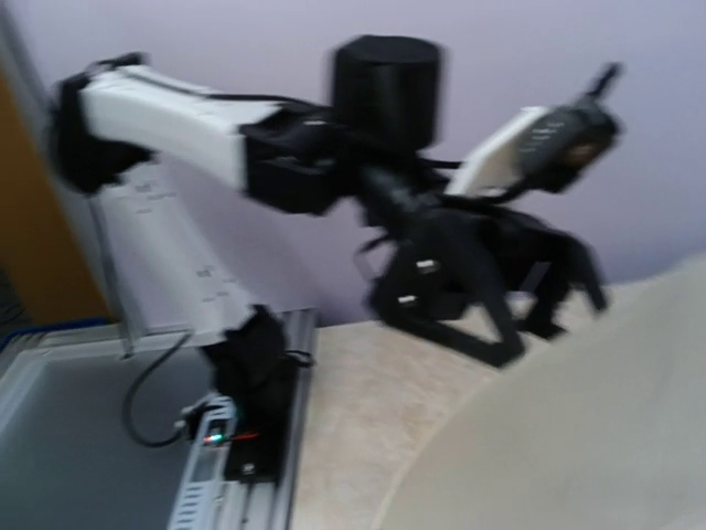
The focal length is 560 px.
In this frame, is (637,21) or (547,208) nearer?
(637,21)

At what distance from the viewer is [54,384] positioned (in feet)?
2.660

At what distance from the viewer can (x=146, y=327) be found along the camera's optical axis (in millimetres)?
878

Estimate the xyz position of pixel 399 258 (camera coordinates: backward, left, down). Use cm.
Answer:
(-26.9, -2.5, -0.3)

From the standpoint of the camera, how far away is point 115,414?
72.9 cm

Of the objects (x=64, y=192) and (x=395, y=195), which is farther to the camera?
(x=64, y=192)

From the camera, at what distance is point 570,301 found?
0.747 m

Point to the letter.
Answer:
(585, 442)

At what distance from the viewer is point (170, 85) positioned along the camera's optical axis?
0.449 meters

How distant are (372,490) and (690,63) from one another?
2.122ft

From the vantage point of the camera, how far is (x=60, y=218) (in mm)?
1434

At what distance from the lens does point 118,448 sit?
670mm

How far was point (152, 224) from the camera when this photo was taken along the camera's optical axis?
1.759 feet

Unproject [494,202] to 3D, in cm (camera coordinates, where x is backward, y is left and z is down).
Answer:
(-30.7, -8.2, -3.5)

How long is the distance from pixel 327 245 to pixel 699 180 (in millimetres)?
543

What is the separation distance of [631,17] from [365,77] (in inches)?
18.87

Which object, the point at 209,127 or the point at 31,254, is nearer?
the point at 209,127

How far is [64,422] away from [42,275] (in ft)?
3.206
